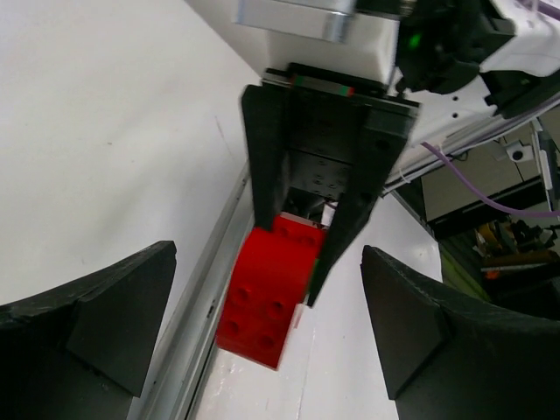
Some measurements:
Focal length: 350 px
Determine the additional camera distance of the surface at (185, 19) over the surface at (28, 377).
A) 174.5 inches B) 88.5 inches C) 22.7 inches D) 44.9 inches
C
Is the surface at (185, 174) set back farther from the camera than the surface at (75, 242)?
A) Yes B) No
A
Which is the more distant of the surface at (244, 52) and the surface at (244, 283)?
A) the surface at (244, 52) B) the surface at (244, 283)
A
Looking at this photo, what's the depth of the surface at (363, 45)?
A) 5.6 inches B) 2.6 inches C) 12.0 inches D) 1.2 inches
A
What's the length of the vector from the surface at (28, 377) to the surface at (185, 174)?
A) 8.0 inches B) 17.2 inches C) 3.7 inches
B
